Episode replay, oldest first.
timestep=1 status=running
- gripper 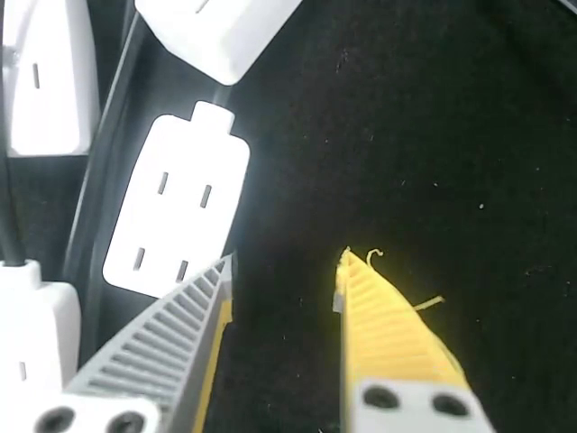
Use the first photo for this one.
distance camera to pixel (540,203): 13.9 cm
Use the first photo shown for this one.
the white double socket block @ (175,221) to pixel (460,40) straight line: 10.8 cm
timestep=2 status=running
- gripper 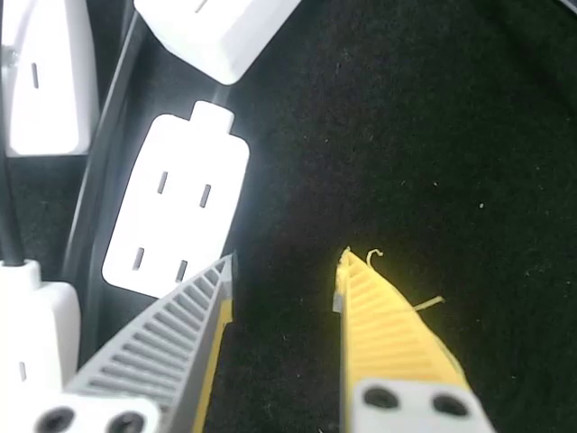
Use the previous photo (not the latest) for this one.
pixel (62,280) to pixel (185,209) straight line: 4.4 cm
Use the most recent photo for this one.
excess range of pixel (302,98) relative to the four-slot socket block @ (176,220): 2.3 cm
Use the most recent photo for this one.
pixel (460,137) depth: 13.6 cm
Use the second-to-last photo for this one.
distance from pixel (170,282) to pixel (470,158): 10.3 cm
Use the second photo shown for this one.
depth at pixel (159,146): 10.8 cm
